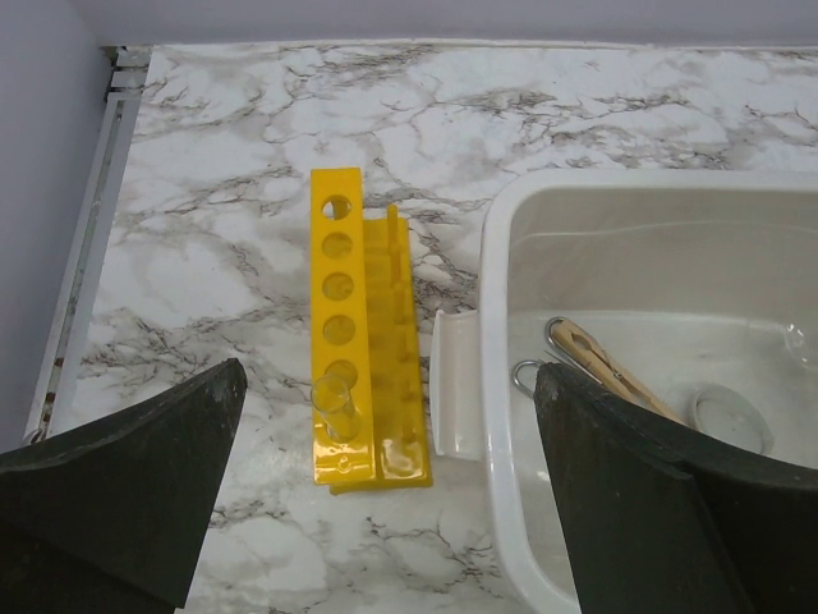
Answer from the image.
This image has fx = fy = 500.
The yellow holed rack at (371, 447): left or right of the hand? -> Left, as far as I can tell.
Project the fingertip-to-yellow holed rack at (371, 447) vector onto the approach axis: how long is it? -> The yellow holed rack at (371, 447): 5.5 cm.
From the jaws, how far left or right is the white tub at (683, 267)? -> Roughly 20.5 cm right for the white tub at (683, 267).
How far in front of the end effector tip, along its axis, is the white tub at (683, 267)? -> 17.8 cm ahead.
